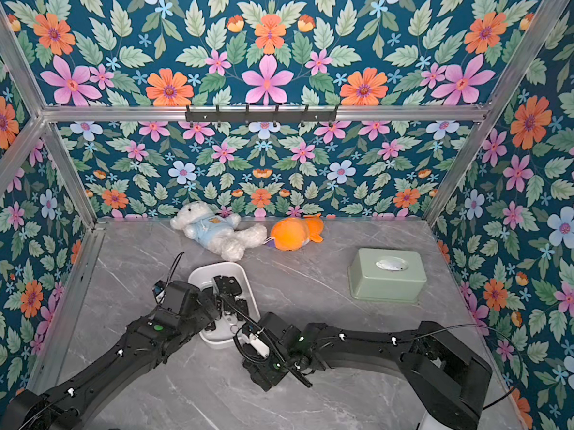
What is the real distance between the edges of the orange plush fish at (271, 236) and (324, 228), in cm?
18.3
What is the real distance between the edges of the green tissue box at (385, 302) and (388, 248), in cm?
15.5
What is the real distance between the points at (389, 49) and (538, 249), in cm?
58.2
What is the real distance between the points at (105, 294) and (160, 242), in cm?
24.4
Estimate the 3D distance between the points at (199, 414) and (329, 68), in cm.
89.2
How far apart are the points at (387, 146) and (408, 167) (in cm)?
10.8
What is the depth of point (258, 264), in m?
1.115
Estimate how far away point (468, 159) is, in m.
1.040
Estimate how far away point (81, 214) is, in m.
1.215
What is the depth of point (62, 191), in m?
1.107
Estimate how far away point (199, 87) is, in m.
0.911
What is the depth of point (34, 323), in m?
0.968
